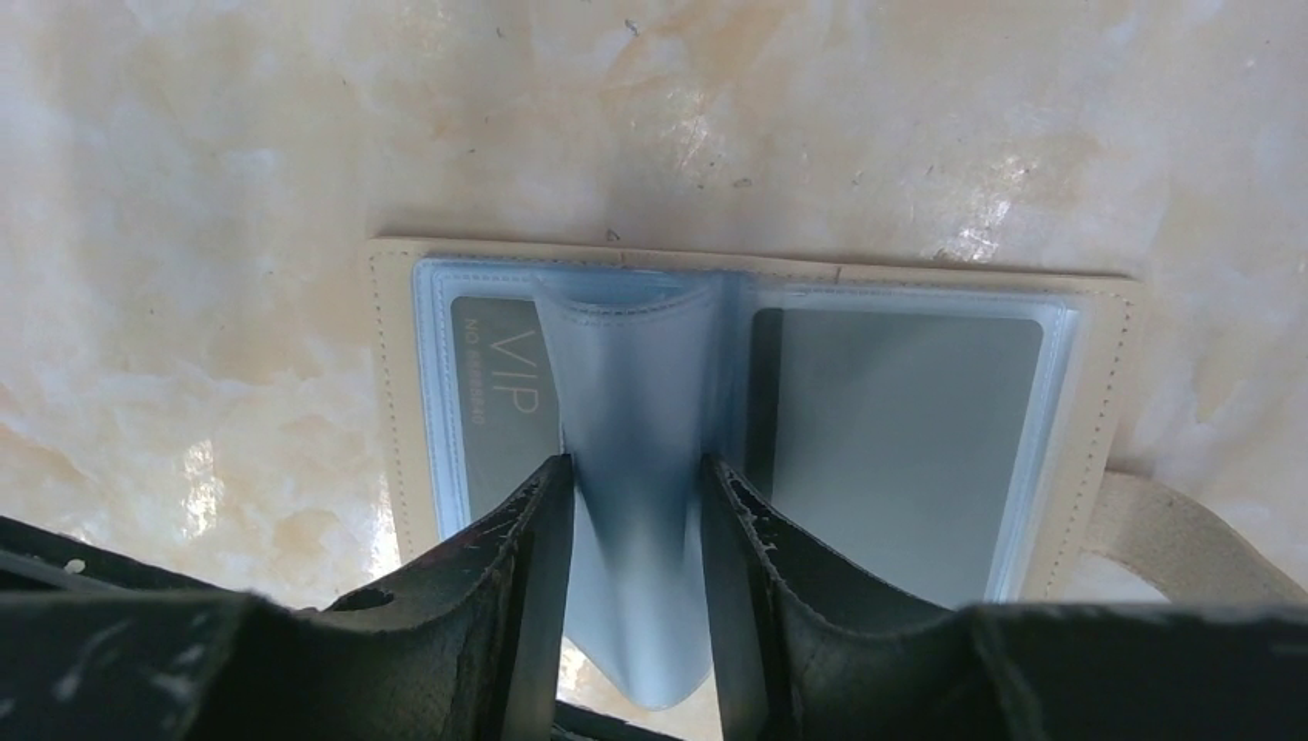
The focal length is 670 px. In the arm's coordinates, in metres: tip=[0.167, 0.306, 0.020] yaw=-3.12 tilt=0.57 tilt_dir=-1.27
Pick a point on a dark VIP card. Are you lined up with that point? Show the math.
Dark VIP card: at (506, 378)
Going straight down, the gripper lands at: (636, 467)
Offset right in the picture ≈ -0.031 m
Offset up in the picture ≈ 0.018 m
Picture right, in the arm's axes = (cos(yaw), sin(yaw)) = (cos(-3.12), sin(-3.12)) = (-1.000, -0.022)
Picture up, in the arm's axes = (-sin(yaw), cos(yaw)) = (0.022, -1.000)
Move = offset right · picture right + offset up · picture up = -0.031 · (-1.000, -0.022) + 0.018 · (0.022, -1.000) = (0.031, -0.017) m
New position = tip + move = (0.167, 0.306) + (0.031, -0.017) = (0.198, 0.289) m
Length of the move = √(0.031² + (-0.017)²) = 0.035 m
Lined up (within 0.02 m)? 0.035 ≥ 0.02, so no
